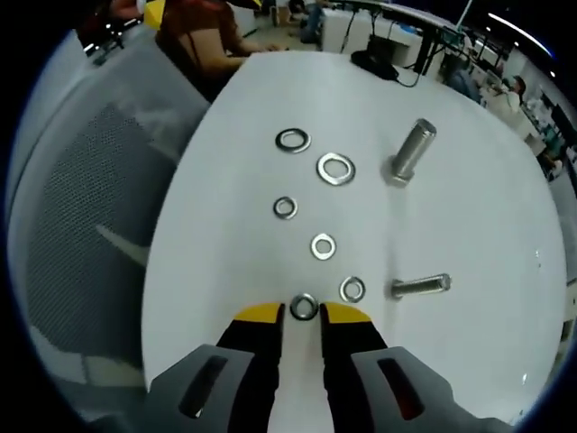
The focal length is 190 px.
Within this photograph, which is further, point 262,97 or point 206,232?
point 262,97

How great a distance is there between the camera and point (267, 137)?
186mm

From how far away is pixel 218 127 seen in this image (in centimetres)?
19.8

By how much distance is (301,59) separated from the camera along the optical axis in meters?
0.286

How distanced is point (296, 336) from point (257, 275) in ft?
0.170

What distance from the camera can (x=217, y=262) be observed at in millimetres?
136

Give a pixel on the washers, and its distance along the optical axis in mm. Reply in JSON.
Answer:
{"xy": [323, 246], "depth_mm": 140}

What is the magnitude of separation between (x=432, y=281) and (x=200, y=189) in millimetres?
192

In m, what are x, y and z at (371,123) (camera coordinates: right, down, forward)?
(0.092, -0.118, 0.198)

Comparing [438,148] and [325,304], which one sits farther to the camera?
[438,148]

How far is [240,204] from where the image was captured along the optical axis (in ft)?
0.510

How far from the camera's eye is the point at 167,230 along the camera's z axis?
5.77 inches

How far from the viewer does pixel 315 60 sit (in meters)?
0.284

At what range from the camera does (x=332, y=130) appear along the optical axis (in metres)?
0.190

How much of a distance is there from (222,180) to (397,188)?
6.43 inches

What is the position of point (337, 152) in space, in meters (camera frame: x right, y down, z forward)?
(0.041, -0.066, 0.177)

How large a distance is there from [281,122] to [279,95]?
2.63 inches

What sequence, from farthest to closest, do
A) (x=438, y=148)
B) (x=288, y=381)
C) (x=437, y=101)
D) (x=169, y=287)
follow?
(x=437, y=101) > (x=438, y=148) > (x=169, y=287) > (x=288, y=381)
